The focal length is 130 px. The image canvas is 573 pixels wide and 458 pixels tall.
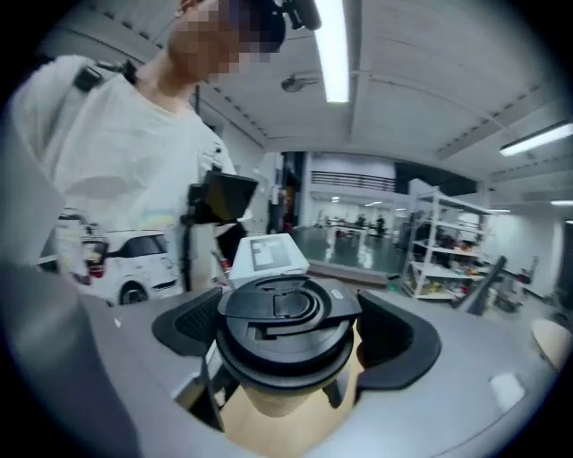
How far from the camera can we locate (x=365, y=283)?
81.62 inches

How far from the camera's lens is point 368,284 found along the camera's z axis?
2.061m

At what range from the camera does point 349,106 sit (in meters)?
1.357

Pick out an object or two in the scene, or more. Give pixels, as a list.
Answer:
- lid [282,312]
